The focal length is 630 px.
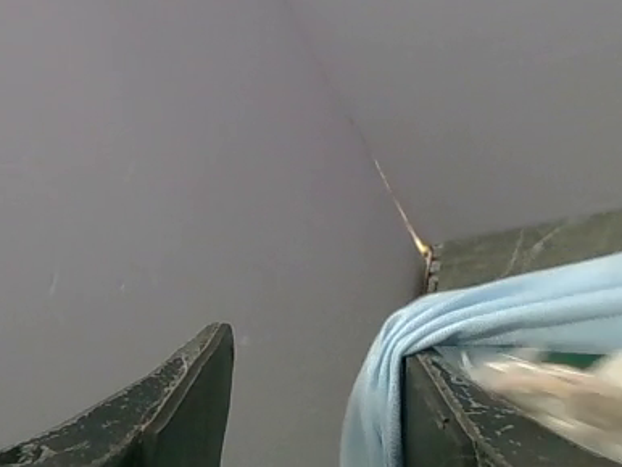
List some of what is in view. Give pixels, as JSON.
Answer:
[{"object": "pillowcase", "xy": [558, 308]}]

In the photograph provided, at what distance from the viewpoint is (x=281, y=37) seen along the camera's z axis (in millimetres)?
679

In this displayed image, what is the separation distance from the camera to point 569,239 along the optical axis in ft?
2.626

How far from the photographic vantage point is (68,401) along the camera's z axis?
361 mm

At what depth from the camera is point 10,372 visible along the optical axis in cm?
33.3

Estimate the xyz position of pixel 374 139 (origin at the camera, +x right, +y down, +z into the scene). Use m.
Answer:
(0.082, -0.121, 0.819)

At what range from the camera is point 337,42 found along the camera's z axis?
0.734 meters

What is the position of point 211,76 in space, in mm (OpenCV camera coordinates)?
(-86, -136, 553)

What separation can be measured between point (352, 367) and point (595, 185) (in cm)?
39.2

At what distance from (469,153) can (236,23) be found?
1.145 ft

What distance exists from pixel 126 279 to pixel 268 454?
0.197m

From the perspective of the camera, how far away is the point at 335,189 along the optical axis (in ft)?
2.360

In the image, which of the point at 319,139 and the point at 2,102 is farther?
the point at 319,139

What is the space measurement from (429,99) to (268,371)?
40.0 cm

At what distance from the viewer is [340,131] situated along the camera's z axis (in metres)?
0.765

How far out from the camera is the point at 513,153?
0.786m

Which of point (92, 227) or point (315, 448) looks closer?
point (92, 227)

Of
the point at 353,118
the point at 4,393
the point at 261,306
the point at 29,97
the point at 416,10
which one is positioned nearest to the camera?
the point at 4,393
